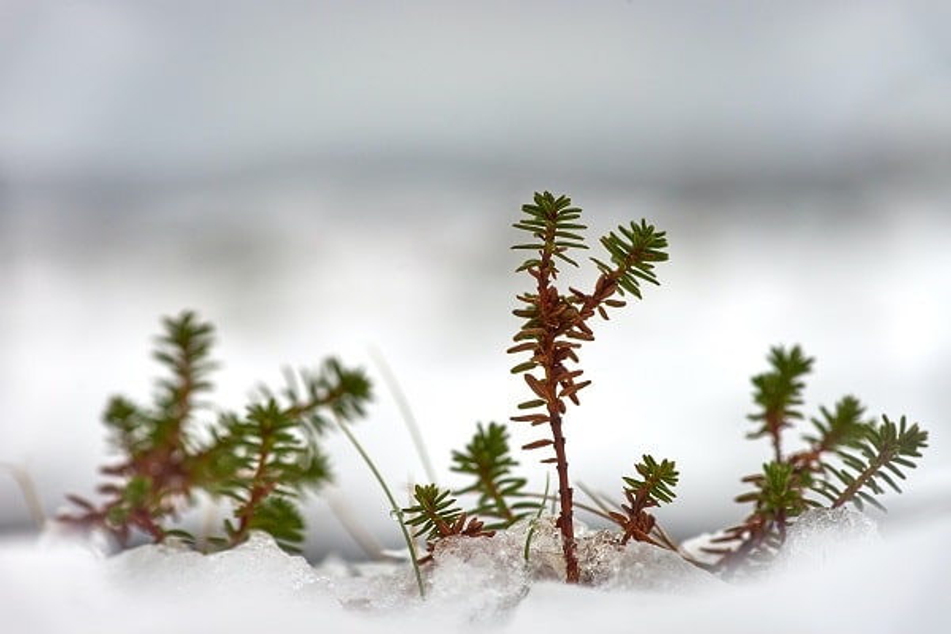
Prompt: What's the as-the-crow-flies distance from the thin green grass stem at 392,504 to the reddish brown stem at 565,503, in millimetres?
Response: 28 millimetres

Prompt: How far does the camera sit from the tall central sprig at 569,325, in millimetres?
Response: 232 millimetres

Prompt: between the thin green grass stem at 392,504 and the spot at pixel 192,395 which is further from camera
Response: the spot at pixel 192,395

Prompt: For this image, is the reddish brown stem at 565,503 less than 100 millimetres away from the camera? Write 1 for yes and 0 for no.
Response: 0

Prompt: How far off is the spot at pixel 270,527 from whoever took this picture, in millimetres?
Response: 265 millimetres

